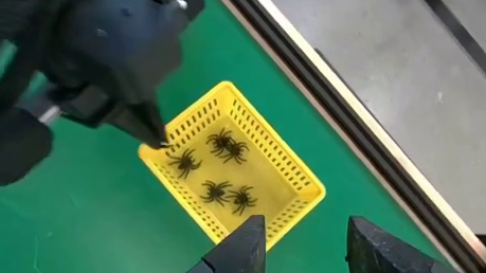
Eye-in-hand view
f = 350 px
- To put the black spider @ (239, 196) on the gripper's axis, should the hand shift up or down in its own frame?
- To aim directly at the black spider @ (239, 196), the end effector must shift, in its own frame, down.
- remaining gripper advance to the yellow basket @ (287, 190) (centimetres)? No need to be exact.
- The approach depth from the fingertips to the yellow basket is about 26 centimetres.
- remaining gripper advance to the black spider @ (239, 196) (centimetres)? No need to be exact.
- The approach depth from the fingertips to the black spider @ (239, 196) is about 25 centimetres.
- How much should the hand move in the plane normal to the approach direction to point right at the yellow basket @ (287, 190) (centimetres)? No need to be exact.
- The in-plane displacement from the gripper axis to the yellow basket @ (287, 190) amounts to 1 centimetre left and 9 centimetres down.
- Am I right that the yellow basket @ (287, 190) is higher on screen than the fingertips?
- Yes.
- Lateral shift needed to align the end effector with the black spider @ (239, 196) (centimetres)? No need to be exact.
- Relative to the jaws, the side-to-side position of the black spider @ (239, 196) is 6 centimetres left.
